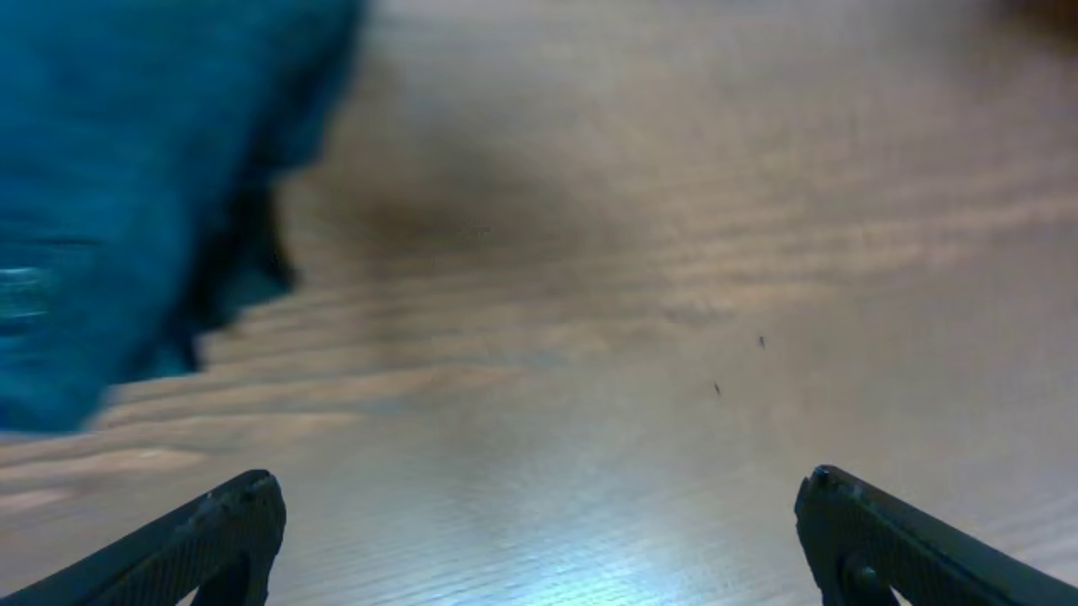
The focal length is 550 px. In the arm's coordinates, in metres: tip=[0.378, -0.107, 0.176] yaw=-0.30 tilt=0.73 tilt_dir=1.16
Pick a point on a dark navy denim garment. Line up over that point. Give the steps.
Dark navy denim garment: at (170, 93)
Where the gripper would land: (502, 469)
Gap right in the image ≈ -0.127 m
Gap up in the image ≈ 0.131 m
Image right, in the arm's axes = (cos(yaw), sin(yaw)) = (cos(-0.30), sin(-0.30)) = (0.955, -0.296)
Image up, in the arm's axes = (-sin(yaw), cos(yaw)) = (0.296, 0.955)
Move = gap right * image right + gap up * image up = -0.127 * (0.955, -0.296) + 0.131 * (0.296, 0.955) = (-0.083, 0.163) m
Target = tip + move = (0.378, -0.107) + (-0.083, 0.163) = (0.295, 0.056) m
Length of the move = sqrt((-0.083)^2 + 0.163^2) = 0.183 m
Lined up before moving (within 0.02 m)? 0.183 >= 0.02, so no
